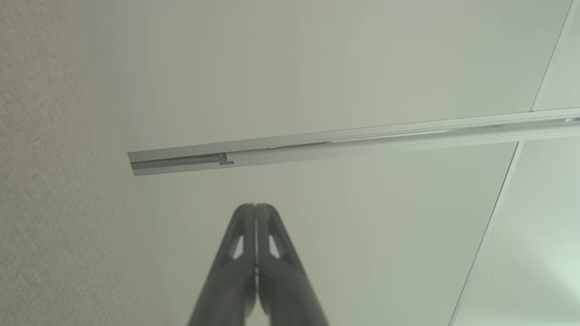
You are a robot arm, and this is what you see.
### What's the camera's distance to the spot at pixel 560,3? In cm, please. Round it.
48

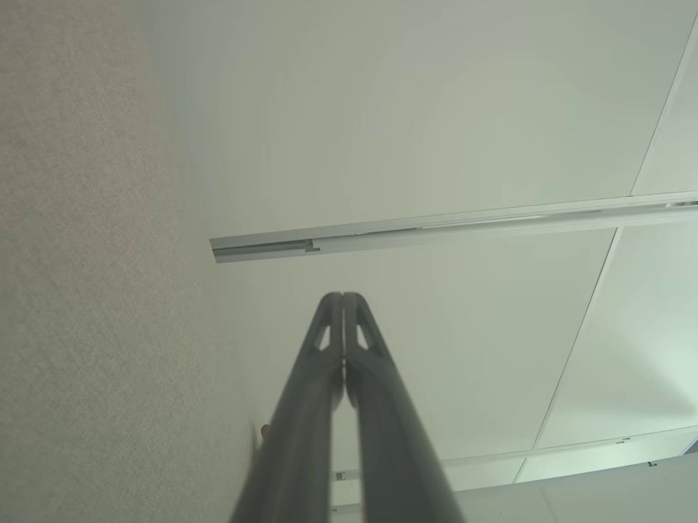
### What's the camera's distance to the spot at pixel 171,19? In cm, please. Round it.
37

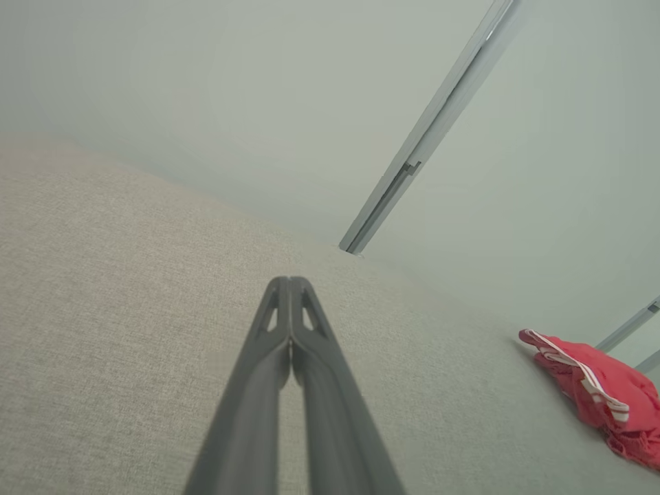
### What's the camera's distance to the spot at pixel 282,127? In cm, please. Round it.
68

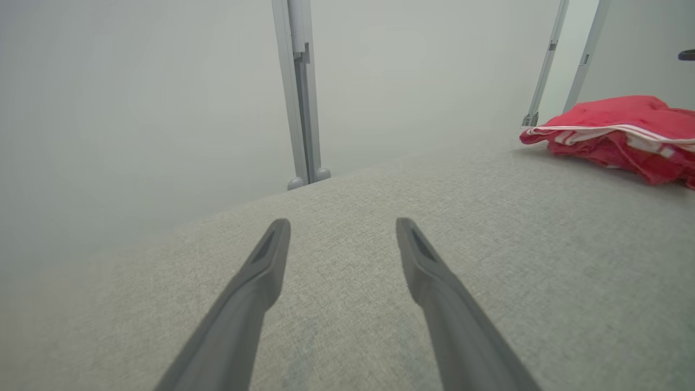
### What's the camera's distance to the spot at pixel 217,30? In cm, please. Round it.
41

